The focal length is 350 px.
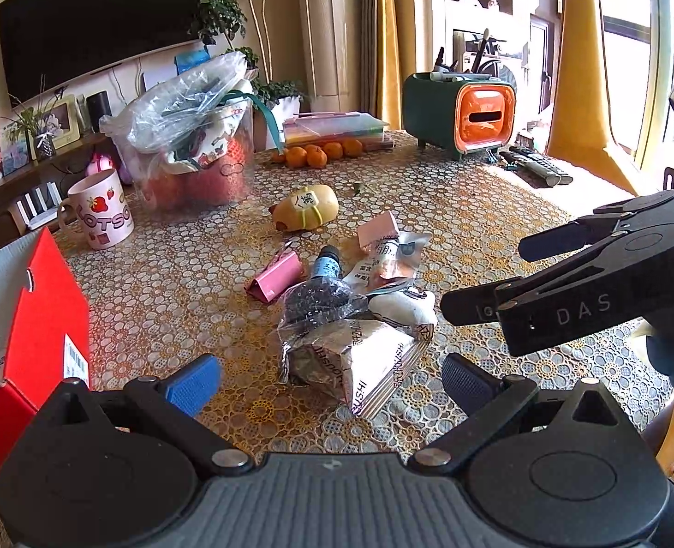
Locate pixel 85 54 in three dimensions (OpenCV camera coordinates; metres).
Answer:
(-1.272, -1.119, 1.130)

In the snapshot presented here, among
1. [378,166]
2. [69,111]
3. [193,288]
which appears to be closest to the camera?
[193,288]

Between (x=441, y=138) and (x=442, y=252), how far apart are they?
297 mm

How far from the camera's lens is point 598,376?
208 millimetres

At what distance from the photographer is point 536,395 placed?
8.0cm

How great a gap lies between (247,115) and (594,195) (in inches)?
22.62

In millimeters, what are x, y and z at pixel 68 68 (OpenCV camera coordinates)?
(-1367, -1050, 1115)

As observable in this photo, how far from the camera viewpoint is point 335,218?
416 millimetres

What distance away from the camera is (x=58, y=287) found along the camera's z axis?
0.764 ft

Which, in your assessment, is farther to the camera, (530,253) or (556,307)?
(530,253)

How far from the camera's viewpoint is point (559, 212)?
1.344 feet

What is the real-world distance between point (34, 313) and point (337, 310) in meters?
0.224

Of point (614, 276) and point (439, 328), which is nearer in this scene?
point (614, 276)

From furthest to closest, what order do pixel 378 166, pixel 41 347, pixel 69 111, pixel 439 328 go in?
1. pixel 69 111
2. pixel 378 166
3. pixel 439 328
4. pixel 41 347

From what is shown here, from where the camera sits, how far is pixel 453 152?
0.549m

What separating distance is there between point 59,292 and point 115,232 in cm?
19.6

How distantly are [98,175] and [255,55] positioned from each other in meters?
1.494

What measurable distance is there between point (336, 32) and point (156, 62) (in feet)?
3.194

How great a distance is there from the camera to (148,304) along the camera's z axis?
0.309m

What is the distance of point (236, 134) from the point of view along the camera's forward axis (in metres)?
0.452

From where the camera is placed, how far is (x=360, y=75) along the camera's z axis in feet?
5.147

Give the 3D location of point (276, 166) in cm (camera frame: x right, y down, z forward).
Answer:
(-10.6, -18.6, 57.7)

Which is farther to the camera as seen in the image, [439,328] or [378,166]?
[378,166]
